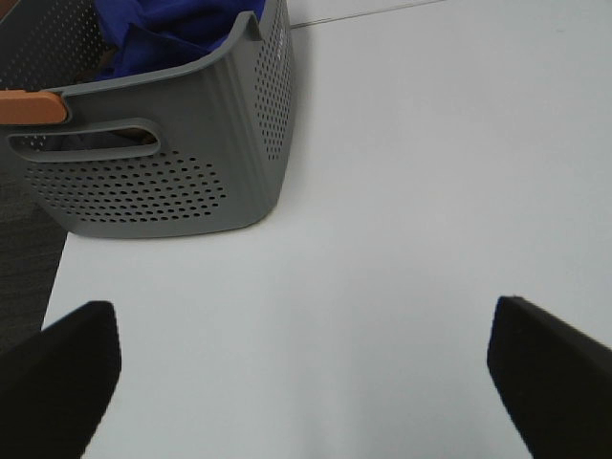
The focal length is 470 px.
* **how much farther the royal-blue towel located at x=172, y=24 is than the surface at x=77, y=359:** 19 inches
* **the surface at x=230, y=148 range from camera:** 15 inches
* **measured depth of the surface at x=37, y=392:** 3 inches
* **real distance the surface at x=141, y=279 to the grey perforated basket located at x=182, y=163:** 5 inches
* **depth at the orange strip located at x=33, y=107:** 13 inches
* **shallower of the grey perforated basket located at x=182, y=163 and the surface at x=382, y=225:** The grey perforated basket located at x=182, y=163
